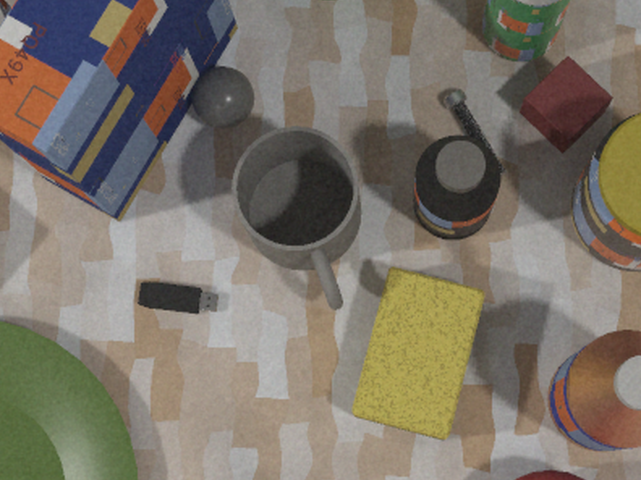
- Estimate how far from the lens the spot at pixel (520,5) is. A rough figure will do.
- 92 cm
- camera to the spot at pixel (188,262) distance pls
A rough figure will do.
- 103 cm
- Report the depth value at the spot at pixel (620,240). A rough figure will do.
- 92 cm
- What's the as-the-crow-flies distance from the spot at pixel (570,154) to the spot at pixel (133,8)? A rough figure will do.
- 35 cm
- Compute the depth of the spot at pixel (492,332) in camera coordinates. A rough figure will do.
- 102 cm
- In this photo, does the spot at pixel (2,296) lie less than 200 cm from the point the shot was taken from? Yes or no?
- yes
- If I'm looking through this camera, how far away is the spot at pixel (133,8)? A rough figure will do.
- 83 cm
- Between the spot at pixel (520,5) and the spot at pixel (620,240), what's the distance? A rough figure will do.
- 16 cm
